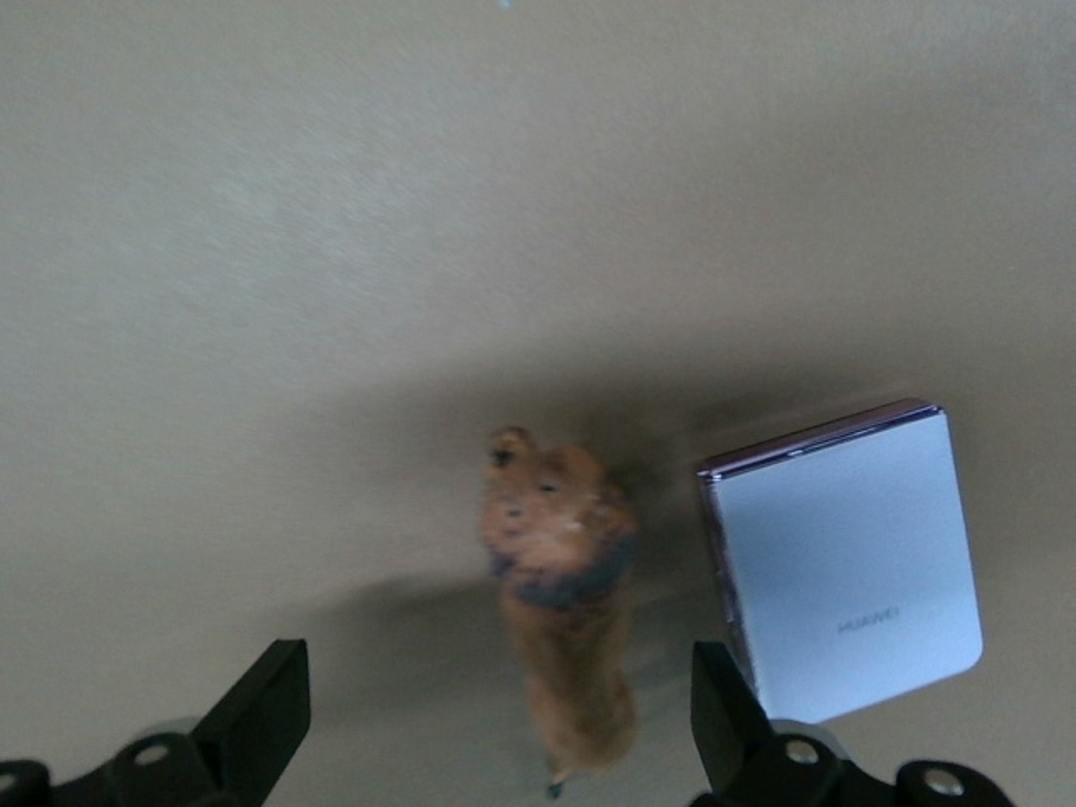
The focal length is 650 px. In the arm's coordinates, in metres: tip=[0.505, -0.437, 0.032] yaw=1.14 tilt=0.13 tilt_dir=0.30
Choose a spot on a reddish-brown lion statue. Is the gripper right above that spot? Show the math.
Reddish-brown lion statue: at (565, 621)
Going straight down, the gripper lands at: (498, 587)
Gap right in the image: about 0.014 m
Gap up in the image: about 0.017 m (measured in the arm's xy plane; from this camera angle, the point appears below the landing spot)
Image right, in the arm's axes = (cos(yaw), sin(yaw)) = (cos(1.14), sin(1.14)) = (0.418, 0.909)
Image up, in the arm's axes = (-sin(yaw), cos(yaw)) = (-0.909, 0.418)
Move = gap right * image right + gap up * image up = 0.014 * (0.418, 0.909) + 0.017 * (-0.909, 0.418) = (-0.010, 0.020) m
New position = tip + move = (0.505, -0.437) + (-0.010, 0.020) = (0.495, -0.417) m
Distance to move = sqrt((-0.010)^2 + 0.020^2) = 0.022 m
Lined up (within 0.02 m)? 0.022 >= 0.02, so no
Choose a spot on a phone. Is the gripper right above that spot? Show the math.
Phone: at (848, 564)
Going straight down, the gripper lands at: (498, 587)
Gap right in the image: about 0.105 m
Gap up in the image: about 0.008 m
Image right, in the arm's axes = (cos(yaw), sin(yaw)) = (cos(1.14), sin(1.14)) = (0.418, 0.909)
Image up, in the arm's axes = (-sin(yaw), cos(yaw)) = (-0.909, 0.418)
Move = gap right * image right + gap up * image up = 0.105 * (0.418, 0.909) + 0.008 * (-0.909, 0.418) = (0.037, 0.099) m
New position = tip + move = (0.505, -0.437) + (0.037, 0.099) = (0.542, -0.338) m
Distance to move = sqrt(0.037^2 + 0.099^2) = 0.106 m
Lined up (within 0.02 m)? 0.106 >= 0.02, so no
